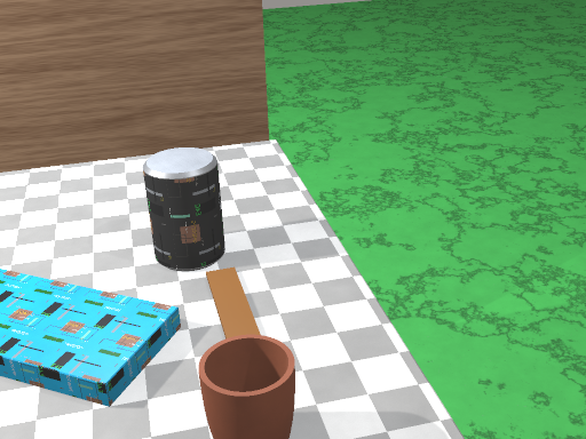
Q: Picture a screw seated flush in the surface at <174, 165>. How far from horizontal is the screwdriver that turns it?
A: 90 degrees
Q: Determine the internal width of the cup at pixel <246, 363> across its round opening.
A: 0.06 m
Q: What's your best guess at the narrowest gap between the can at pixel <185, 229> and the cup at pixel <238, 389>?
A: 0.21 m
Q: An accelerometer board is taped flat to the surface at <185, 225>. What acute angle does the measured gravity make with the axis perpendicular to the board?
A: 90 degrees
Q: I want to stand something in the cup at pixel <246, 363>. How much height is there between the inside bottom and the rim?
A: 0.06 m
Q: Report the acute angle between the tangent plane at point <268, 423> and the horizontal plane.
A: 86 degrees
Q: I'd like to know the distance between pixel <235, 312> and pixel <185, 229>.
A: 0.11 m
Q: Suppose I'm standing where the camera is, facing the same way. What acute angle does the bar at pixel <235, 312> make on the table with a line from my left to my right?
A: 75 degrees
